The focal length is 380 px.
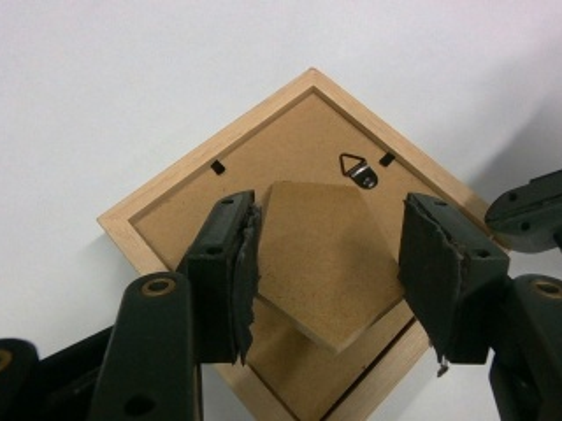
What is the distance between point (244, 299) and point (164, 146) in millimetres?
141

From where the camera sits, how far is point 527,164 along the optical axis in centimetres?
19.7

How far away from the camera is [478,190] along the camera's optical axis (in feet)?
0.625

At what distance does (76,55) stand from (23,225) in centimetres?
11.1

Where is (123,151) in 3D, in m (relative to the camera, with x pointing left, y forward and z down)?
(0.082, 0.203, -0.031)

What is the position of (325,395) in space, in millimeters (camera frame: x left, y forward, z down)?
(-15, 126, 62)

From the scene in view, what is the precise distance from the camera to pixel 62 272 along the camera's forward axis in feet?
0.575

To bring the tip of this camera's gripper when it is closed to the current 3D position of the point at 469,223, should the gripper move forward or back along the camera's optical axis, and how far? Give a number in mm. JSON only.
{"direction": "back", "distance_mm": 31}

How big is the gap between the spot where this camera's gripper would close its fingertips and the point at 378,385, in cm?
5.6

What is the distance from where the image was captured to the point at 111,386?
50mm

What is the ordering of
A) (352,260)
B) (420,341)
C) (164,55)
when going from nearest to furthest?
(352,260)
(420,341)
(164,55)

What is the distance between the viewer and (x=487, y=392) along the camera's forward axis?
15.1 centimetres

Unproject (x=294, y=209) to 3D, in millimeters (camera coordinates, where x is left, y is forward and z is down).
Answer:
(-5, 135, 0)

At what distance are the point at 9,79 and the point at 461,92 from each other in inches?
10.31

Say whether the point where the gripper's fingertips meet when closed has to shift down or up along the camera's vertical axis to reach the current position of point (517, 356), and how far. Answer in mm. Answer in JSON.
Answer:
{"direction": "down", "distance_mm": 18}

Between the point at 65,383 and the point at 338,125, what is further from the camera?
the point at 338,125

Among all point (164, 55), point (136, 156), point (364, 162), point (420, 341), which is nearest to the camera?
point (420, 341)

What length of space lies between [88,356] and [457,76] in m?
0.234

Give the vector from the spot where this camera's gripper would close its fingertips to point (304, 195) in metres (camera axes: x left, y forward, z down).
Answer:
(0.005, 0.034, -0.013)

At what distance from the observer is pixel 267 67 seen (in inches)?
8.93

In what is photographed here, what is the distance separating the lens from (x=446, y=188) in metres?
0.156

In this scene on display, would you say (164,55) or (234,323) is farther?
(164,55)

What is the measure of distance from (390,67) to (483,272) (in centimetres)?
18.7

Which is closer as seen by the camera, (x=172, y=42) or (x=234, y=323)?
(x=234, y=323)

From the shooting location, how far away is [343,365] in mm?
130

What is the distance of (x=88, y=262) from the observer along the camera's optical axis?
17.7cm

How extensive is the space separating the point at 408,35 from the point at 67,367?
249mm
